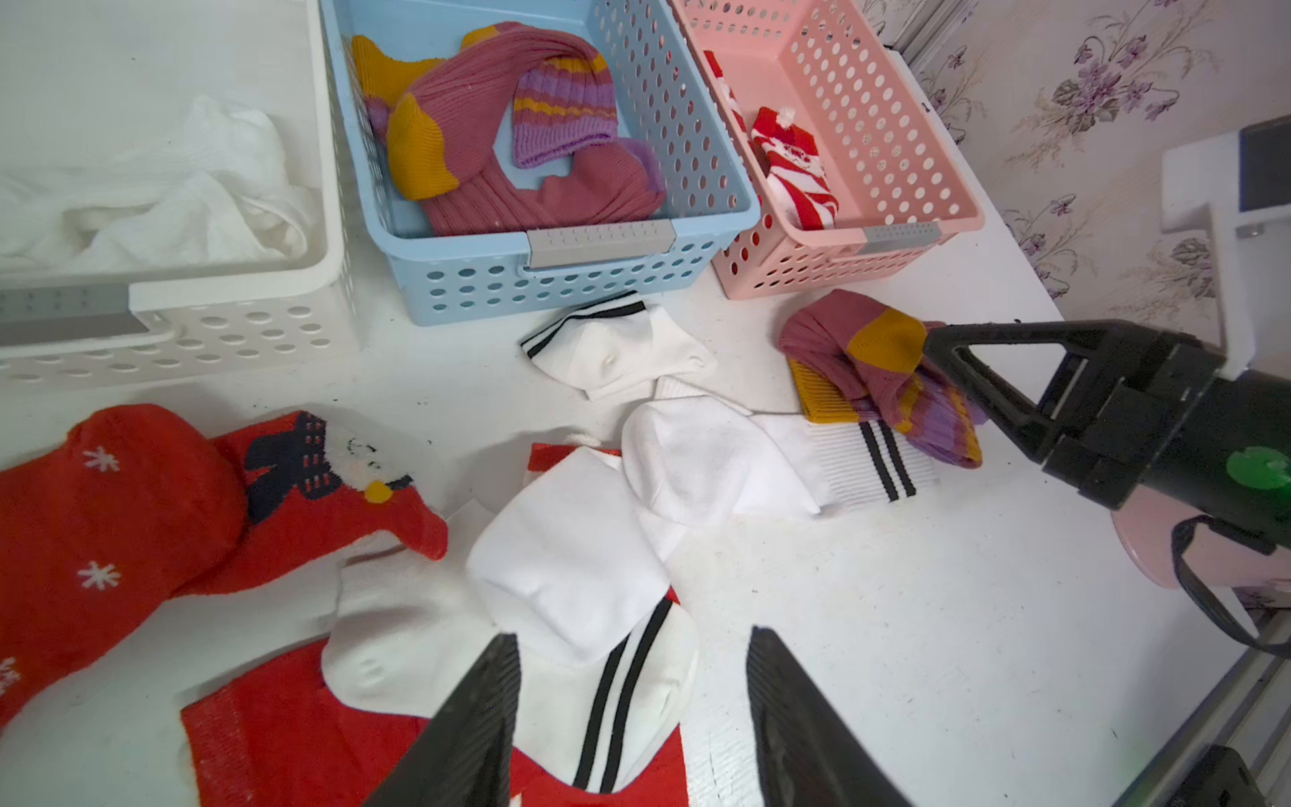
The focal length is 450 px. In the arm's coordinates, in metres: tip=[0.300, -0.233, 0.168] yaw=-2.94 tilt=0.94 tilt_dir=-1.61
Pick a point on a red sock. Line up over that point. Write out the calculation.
Red sock: pixel (140, 502)
Spot straight below the gripper: (553, 636)
Gap right in the picture ≈ -0.166 m
Gap up in the picture ≈ 0.047 m
Picture right, in the arm's axes = (cos(yaw), sin(yaw)) = (cos(-2.94), sin(-2.94)) = (-0.980, -0.200)
Picture up, in the arm's axes = (-sin(yaw), cos(yaw)) = (0.200, -0.980)
Move = gap right × picture right + gap up × picture up = -0.166 × (-0.980, -0.200) + 0.047 × (0.200, -0.980) = (0.172, -0.013) m
Goal = tip + move = (0.300, -0.233) + (0.172, -0.013) = (0.472, -0.246) m
Length of the move = √(0.172² + (-0.013)²) = 0.172 m
Lined up before moving (within 0.02 m)? 0.172 ≥ 0.02, so no
